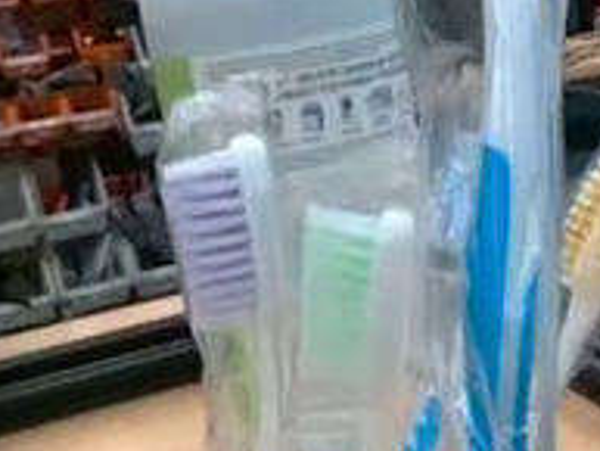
depth at the point at <163, 82> (mm):
424
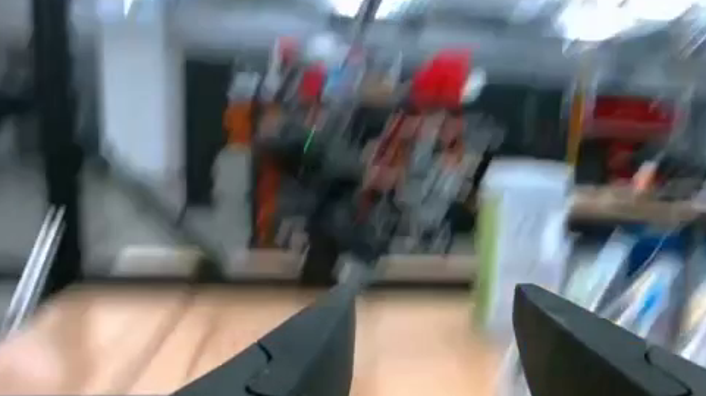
depth at the point at <586, 43> (mm):
4438
